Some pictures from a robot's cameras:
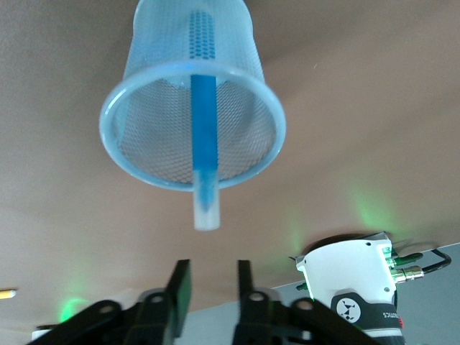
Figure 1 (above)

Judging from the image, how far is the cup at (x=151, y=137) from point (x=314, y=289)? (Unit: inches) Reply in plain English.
Measured point to point, the cup at (x=151, y=137) and point (x=314, y=289) are 18.2 in apart.
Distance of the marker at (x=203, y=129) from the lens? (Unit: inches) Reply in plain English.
Relative to the camera, the marker at (x=203, y=129) sits at a depth of 6.3 in.
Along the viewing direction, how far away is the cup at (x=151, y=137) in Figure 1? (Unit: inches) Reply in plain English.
From where the picture was taken, the cup at (x=151, y=137) in Figure 1 is about 6.8 in away.
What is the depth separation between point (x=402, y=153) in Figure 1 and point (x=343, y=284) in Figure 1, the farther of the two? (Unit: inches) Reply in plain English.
Point (x=343, y=284) in Figure 1 is farther from the camera than point (x=402, y=153) in Figure 1 by 5.9 in.
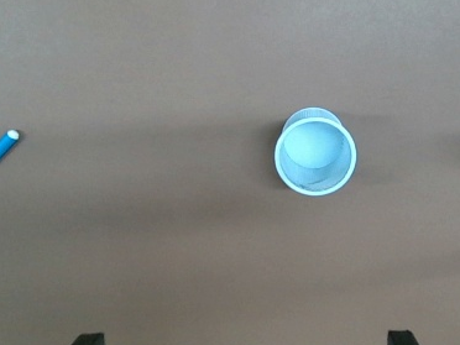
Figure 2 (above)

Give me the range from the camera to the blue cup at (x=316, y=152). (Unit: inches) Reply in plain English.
The image puts the blue cup at (x=316, y=152) at a depth of 24.1 in.
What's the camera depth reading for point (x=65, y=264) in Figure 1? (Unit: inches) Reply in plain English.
From where the picture was taken, point (x=65, y=264) in Figure 1 is about 20.2 in away.
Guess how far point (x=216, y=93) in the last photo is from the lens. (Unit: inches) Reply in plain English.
The camera depth at point (x=216, y=93) in the last photo is 24.4 in.
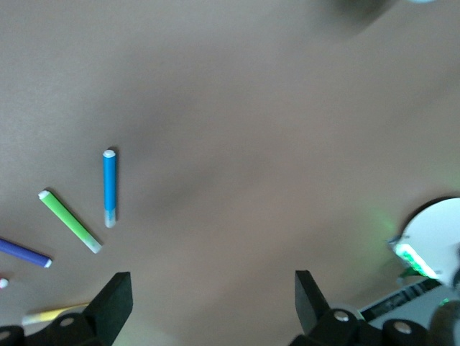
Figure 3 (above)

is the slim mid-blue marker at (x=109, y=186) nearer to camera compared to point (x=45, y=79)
Nope
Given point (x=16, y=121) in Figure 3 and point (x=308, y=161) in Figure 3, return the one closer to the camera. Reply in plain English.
Point (x=16, y=121) in Figure 3 and point (x=308, y=161) in Figure 3 differ in depth, and the closer of them is point (x=16, y=121) in Figure 3.
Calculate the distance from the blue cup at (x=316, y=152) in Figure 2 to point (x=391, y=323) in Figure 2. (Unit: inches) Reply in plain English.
Straight-line distance, the blue cup at (x=316, y=152) in Figure 2 to point (x=391, y=323) in Figure 2: 10.8 in.
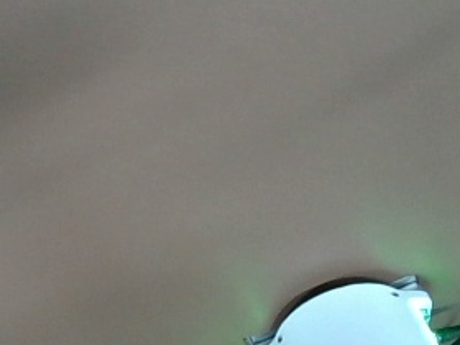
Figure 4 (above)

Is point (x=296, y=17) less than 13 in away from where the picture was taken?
Nope
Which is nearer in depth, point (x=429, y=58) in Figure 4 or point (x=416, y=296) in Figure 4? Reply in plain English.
Of point (x=429, y=58) in Figure 4 and point (x=416, y=296) in Figure 4, nearest the camera position is point (x=429, y=58) in Figure 4.
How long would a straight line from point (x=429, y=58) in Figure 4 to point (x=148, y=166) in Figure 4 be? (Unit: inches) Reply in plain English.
Point (x=429, y=58) in Figure 4 and point (x=148, y=166) in Figure 4 sit about 9.0 in from each other.
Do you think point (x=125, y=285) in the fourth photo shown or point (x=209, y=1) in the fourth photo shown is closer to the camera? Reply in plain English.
The nearer to the camera, of point (x=125, y=285) in the fourth photo shown and point (x=209, y=1) in the fourth photo shown, is point (x=209, y=1) in the fourth photo shown.
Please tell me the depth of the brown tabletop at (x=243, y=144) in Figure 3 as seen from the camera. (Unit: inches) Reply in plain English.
The brown tabletop at (x=243, y=144) in Figure 3 lies at roughly 15.9 in from the camera.
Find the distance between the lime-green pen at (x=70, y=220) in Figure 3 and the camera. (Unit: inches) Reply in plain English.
The distance between the camera and the lime-green pen at (x=70, y=220) in Figure 3 comes out to 16.6 in.
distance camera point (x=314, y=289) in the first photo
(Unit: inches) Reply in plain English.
The range from the camera to point (x=314, y=289) in the first photo is 20.1 in.
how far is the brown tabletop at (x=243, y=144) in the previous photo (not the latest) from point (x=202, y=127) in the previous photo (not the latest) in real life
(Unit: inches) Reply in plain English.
In the real scene, point (x=202, y=127) in the previous photo (not the latest) and the brown tabletop at (x=243, y=144) in the previous photo (not the latest) are separated by 2.5 in, point to point.
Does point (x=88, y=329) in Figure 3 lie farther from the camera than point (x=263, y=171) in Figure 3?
Nope
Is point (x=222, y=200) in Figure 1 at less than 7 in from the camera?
Nope
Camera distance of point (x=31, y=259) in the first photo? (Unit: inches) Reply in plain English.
Point (x=31, y=259) in the first photo appears at a camera distance of 19.1 in.
